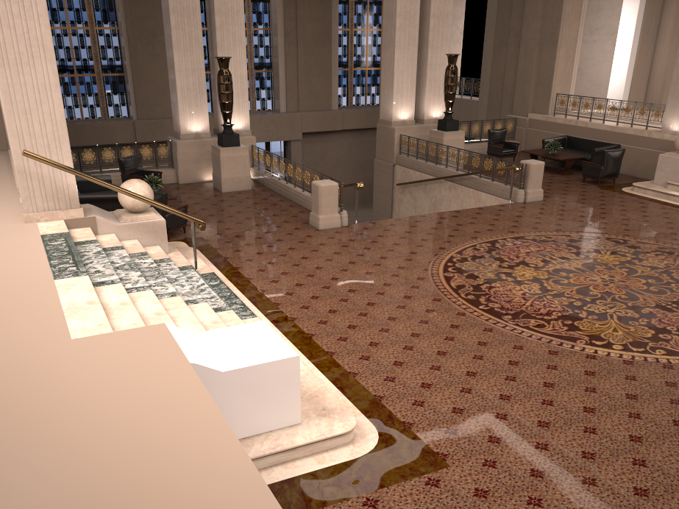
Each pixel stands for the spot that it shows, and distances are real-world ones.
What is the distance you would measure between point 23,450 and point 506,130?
17052mm

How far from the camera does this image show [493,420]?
5883mm

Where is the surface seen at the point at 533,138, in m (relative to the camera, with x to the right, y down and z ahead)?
(5.74, -3.39, 19.80)

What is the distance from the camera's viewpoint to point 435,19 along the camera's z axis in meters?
17.9

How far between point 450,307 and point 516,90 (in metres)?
13.9

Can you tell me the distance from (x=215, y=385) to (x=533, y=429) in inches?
113

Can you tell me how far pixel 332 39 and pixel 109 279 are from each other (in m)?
18.8

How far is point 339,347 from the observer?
732 cm

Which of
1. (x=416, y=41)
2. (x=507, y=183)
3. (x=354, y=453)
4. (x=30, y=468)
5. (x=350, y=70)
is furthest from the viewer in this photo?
(x=350, y=70)

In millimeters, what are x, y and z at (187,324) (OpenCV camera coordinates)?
(-1535, 703, 6515)

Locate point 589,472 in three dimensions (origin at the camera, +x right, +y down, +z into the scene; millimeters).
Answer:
(2046, 1775, 5139)

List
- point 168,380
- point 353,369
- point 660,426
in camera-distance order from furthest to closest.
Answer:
point 353,369
point 660,426
point 168,380

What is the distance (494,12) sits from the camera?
2133 cm

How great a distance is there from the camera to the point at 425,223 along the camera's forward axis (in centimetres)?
1238

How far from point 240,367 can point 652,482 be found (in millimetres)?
3420

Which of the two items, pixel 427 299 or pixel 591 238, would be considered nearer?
pixel 427 299

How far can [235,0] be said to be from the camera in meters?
15.5

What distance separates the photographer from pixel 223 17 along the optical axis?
15443mm

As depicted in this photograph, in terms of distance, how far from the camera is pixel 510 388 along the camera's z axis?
6.45m

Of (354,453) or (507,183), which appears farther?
(507,183)

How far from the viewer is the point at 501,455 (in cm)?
535

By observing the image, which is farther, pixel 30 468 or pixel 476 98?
pixel 476 98

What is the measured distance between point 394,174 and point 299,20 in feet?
26.4
